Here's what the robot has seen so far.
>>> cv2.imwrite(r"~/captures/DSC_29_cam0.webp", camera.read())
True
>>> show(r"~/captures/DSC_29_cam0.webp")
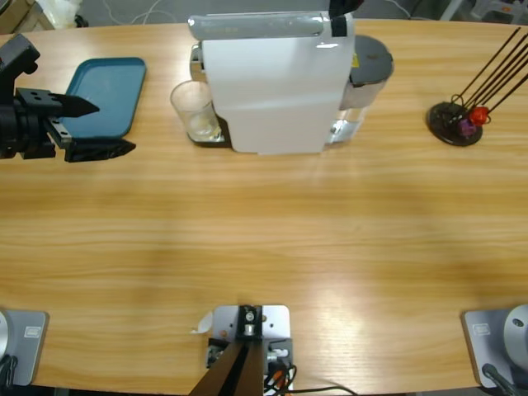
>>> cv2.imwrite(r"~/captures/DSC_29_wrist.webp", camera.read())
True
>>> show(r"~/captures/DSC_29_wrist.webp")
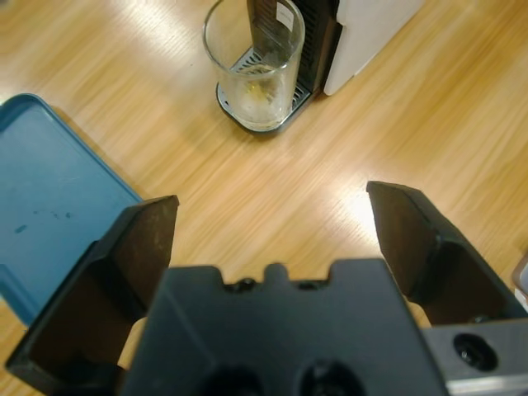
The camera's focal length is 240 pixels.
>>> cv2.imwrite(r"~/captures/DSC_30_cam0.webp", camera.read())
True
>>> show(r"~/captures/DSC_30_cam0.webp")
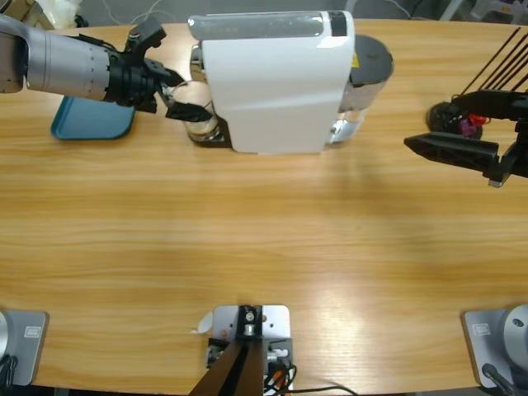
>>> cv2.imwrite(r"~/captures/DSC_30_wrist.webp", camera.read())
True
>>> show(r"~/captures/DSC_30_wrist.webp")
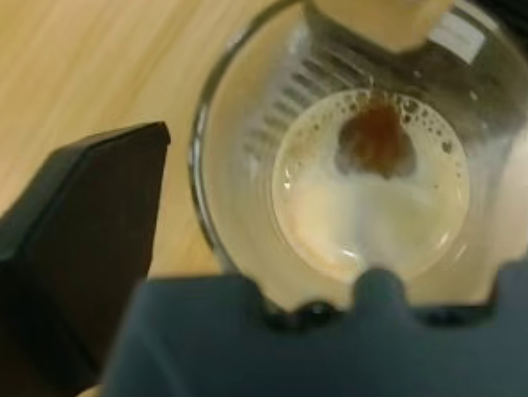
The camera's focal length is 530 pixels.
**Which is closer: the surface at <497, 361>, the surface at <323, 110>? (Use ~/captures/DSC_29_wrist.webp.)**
the surface at <497, 361>

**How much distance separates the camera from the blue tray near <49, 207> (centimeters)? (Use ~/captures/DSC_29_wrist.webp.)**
26.4 cm

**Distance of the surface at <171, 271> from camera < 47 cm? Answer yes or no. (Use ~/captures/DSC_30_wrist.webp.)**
yes

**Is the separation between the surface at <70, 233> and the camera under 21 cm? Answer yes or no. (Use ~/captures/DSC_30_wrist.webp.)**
yes

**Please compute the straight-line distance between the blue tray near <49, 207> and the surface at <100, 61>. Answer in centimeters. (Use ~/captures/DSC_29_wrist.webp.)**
18.0 cm

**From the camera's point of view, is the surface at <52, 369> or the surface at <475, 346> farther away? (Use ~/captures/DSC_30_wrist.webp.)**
the surface at <52, 369>

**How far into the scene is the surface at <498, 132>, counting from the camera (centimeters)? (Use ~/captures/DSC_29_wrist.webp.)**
27.4 cm

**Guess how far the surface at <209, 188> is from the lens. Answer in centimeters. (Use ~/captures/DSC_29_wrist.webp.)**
26.7 cm

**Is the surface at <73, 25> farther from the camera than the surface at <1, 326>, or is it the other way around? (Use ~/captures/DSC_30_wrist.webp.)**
the surface at <73, 25>

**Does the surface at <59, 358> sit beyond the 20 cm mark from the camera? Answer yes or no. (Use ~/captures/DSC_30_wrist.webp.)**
no

